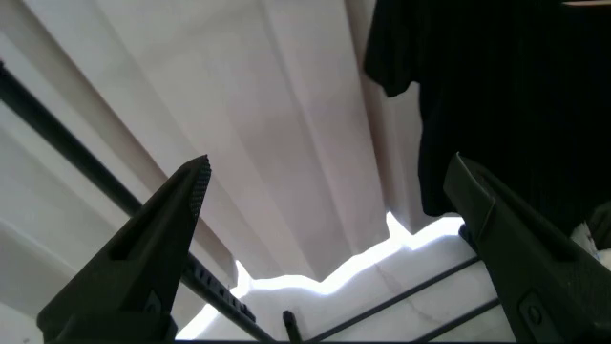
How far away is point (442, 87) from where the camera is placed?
480 mm

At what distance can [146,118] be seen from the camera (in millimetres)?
612

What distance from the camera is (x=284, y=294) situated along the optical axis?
113.2cm

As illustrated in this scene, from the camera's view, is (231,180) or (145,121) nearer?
(145,121)

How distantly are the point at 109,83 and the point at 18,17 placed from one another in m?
0.14

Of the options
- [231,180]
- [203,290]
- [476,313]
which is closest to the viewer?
[203,290]

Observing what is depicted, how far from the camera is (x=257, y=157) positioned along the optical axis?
0.74 m

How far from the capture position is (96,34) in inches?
19.47

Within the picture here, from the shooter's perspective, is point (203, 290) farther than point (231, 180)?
No

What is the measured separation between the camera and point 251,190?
80.7 cm

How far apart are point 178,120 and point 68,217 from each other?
0.36 m

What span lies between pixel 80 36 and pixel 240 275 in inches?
34.07

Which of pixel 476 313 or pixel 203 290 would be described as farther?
pixel 476 313

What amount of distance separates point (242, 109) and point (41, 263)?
0.63 metres

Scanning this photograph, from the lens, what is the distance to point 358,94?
2.441ft

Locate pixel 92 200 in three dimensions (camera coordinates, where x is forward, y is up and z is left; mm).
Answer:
(694, -59, 476)

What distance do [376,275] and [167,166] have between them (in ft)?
2.62

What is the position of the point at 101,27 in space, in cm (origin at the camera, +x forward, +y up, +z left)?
(48.8, 23.5, 32.1)

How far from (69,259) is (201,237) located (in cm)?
32.4

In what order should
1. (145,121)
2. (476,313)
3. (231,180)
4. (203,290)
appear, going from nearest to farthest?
(203,290) → (145,121) → (231,180) → (476,313)

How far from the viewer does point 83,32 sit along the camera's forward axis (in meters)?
0.49

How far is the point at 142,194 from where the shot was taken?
72.6 cm

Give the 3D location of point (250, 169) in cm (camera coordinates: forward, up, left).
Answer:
(75.9, 1.1, 12.6)
